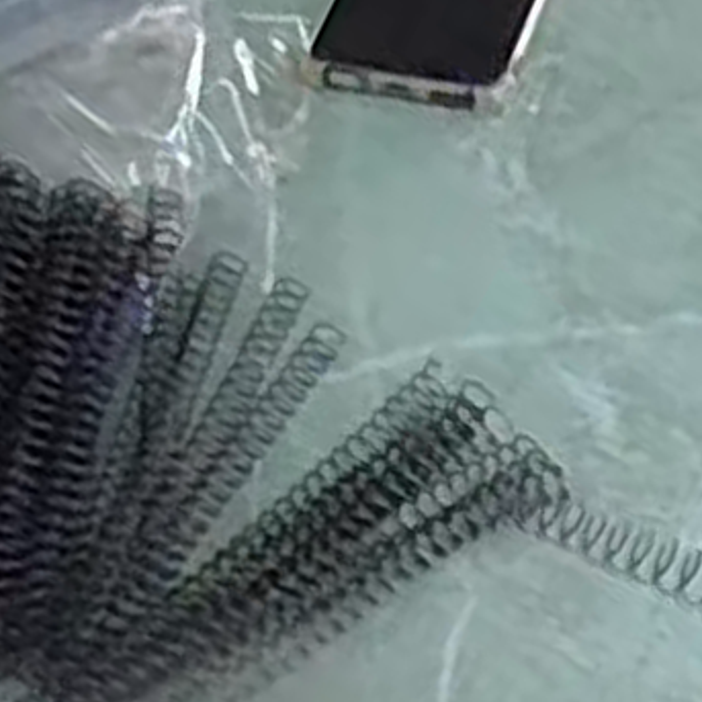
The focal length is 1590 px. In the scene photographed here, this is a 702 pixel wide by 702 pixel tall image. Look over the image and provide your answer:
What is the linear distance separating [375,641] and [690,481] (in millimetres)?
110

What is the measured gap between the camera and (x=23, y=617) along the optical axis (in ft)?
1.459

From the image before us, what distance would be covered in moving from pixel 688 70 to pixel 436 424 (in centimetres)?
19.9

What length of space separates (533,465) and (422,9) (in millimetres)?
222

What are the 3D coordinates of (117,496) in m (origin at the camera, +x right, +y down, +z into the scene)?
(-0.069, 0.043, 0.479)

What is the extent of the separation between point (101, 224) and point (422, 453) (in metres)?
0.138

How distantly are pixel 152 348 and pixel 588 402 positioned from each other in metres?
0.140

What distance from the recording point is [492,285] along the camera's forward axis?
0.545 meters

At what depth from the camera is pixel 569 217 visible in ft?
1.847

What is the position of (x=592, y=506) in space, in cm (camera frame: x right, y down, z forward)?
(7.3, 4.7, 47.8)

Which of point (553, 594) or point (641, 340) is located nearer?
point (553, 594)

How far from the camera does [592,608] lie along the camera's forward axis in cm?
45.7

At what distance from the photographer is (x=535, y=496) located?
0.481 meters

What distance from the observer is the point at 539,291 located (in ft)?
1.773

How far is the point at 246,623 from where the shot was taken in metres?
0.457

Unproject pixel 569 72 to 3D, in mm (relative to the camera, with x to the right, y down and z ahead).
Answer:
(83, -105, 610)

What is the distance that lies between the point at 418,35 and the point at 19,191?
0.578ft

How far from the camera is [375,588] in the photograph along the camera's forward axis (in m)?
0.465

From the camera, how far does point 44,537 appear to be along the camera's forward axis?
1.506ft
